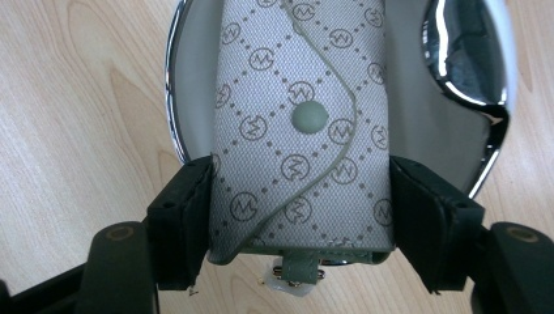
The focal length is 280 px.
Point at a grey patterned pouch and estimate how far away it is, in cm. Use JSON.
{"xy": [297, 123], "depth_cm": 8.4}
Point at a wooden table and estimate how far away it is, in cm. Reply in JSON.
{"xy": [79, 131], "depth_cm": 16.9}
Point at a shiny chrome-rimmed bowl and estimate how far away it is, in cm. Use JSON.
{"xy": [482, 98], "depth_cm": 8.2}
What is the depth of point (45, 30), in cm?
16.2
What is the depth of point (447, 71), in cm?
8.1
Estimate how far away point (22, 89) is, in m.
0.162
